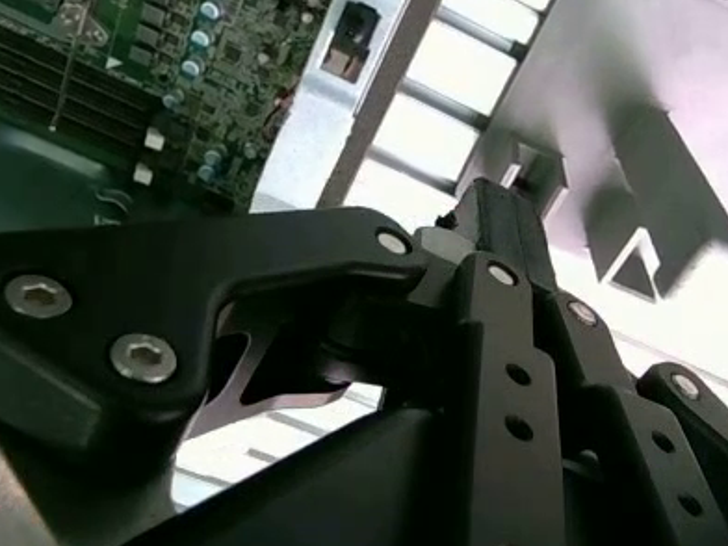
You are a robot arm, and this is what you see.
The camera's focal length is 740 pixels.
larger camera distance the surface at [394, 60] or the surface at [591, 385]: The surface at [394, 60].
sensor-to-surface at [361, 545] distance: 7 centimetres.
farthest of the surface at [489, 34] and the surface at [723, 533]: The surface at [489, 34].
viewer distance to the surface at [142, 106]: 37 centimetres.
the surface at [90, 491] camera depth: 8 centimetres.
